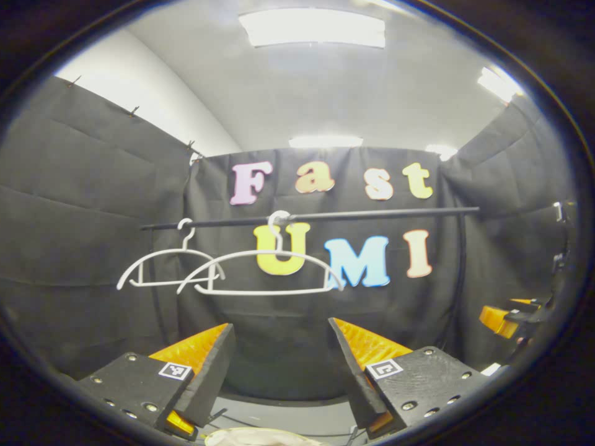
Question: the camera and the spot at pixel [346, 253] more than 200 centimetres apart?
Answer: No

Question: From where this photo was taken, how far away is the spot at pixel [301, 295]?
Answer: About 102.6 centimetres

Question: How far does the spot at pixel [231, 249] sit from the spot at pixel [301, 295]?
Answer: About 51.8 centimetres

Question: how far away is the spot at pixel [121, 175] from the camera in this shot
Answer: About 75.4 centimetres

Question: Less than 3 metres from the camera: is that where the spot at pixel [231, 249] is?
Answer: Yes

